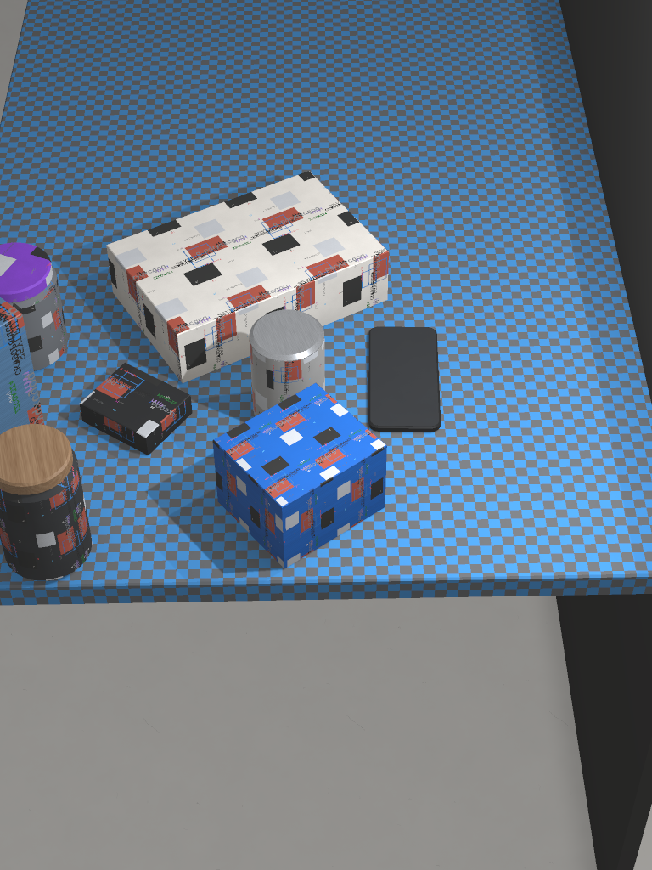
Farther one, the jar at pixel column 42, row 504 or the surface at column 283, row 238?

The surface at column 283, row 238

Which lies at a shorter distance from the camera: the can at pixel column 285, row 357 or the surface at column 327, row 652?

The can at pixel column 285, row 357

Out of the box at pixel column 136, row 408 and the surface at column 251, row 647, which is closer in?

The box at pixel column 136, row 408

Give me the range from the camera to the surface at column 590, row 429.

~1.57 m

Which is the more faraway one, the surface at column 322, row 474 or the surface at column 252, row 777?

The surface at column 252, row 777

